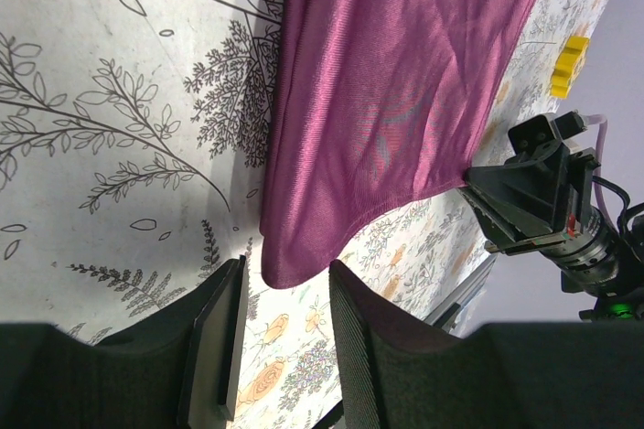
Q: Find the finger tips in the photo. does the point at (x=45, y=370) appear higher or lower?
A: lower
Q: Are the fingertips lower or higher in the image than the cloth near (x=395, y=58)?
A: lower
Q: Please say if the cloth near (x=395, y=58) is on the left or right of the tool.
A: right
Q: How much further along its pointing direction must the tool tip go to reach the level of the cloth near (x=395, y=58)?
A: approx. 86mm
